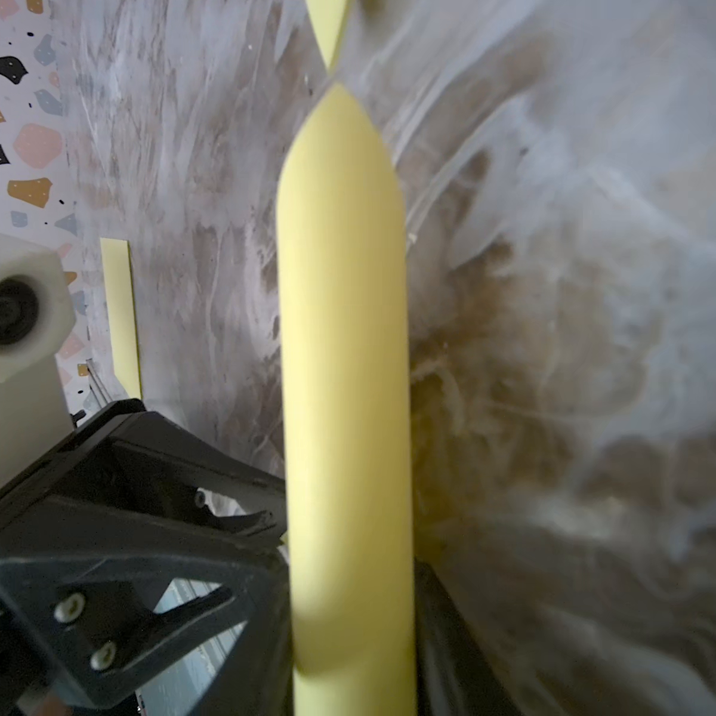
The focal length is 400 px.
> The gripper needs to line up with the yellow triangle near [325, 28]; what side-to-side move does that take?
left by 0.8 centimetres
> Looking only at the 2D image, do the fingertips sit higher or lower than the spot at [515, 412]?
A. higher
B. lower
B
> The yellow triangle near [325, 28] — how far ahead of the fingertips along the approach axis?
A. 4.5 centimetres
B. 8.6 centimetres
A
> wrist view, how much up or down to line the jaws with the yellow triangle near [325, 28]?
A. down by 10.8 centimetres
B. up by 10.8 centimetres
B
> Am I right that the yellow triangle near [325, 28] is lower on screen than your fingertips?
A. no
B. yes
A
